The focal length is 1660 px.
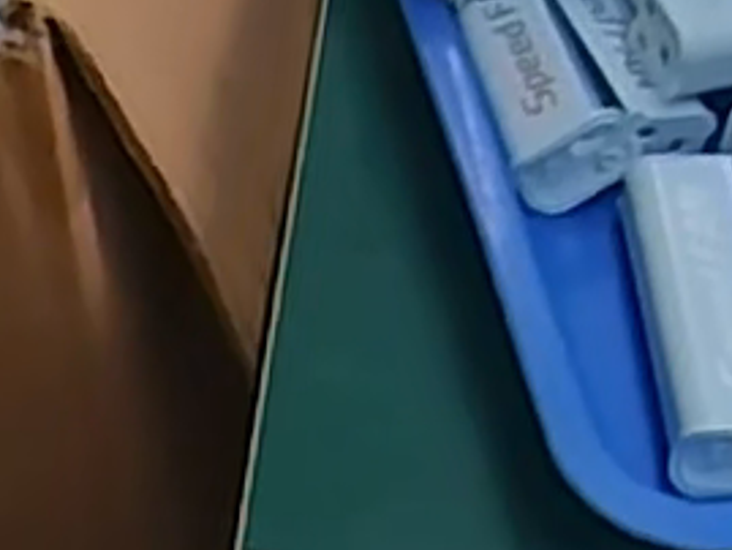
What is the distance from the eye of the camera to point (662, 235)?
47.1 cm

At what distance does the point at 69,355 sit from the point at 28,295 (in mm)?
36

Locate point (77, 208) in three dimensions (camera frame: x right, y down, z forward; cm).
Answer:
(-7.2, -1.7, 41.1)

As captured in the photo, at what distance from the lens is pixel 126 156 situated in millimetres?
416

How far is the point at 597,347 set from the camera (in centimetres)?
47.0

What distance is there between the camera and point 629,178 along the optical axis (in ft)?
1.602

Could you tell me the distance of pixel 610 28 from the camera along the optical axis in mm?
519

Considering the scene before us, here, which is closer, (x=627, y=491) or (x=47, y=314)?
(x=627, y=491)

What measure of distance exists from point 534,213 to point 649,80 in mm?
53

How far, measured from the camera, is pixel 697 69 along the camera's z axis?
19.26 inches

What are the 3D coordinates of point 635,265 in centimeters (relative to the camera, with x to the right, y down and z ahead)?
(7.9, -0.3, 48.8)

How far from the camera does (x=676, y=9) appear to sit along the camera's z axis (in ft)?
1.637

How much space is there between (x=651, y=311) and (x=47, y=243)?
0.543ft

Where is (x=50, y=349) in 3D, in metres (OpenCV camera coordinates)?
(-0.089, 0.021, 0.465)

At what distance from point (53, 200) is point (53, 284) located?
0.036 m

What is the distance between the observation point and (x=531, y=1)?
0.522 meters

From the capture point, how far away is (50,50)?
1.230 ft

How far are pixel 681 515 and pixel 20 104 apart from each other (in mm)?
183

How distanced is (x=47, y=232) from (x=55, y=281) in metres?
0.021
